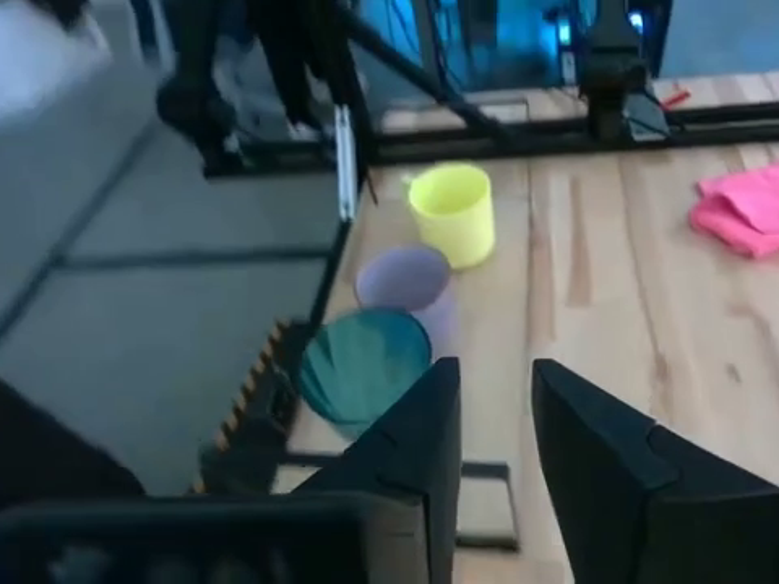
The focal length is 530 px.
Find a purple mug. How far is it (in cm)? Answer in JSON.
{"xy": [404, 278], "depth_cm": 49.4}
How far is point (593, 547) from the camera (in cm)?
7.7
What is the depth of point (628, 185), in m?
0.723
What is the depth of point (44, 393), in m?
1.793
